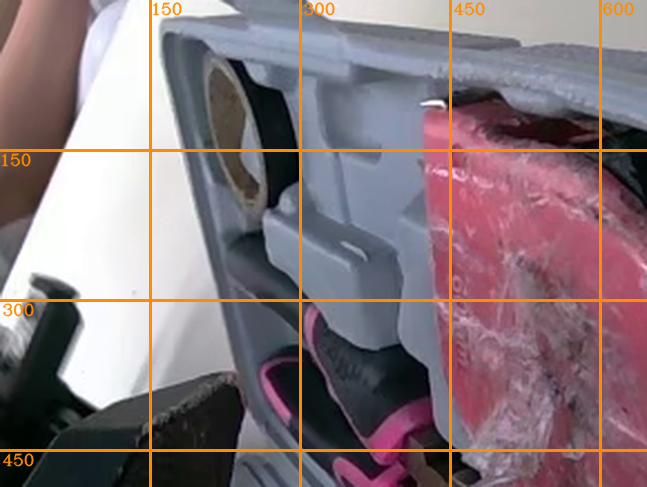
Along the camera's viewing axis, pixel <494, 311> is 10.8 cm out.
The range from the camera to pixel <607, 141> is 8.8 cm.
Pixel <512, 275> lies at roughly 10.1 cm from the camera.
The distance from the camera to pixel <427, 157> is 11.4 cm.
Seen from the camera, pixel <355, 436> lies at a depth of 20.2 cm.
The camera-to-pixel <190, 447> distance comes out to 8.5 cm.
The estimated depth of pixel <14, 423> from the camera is 29.3 cm.
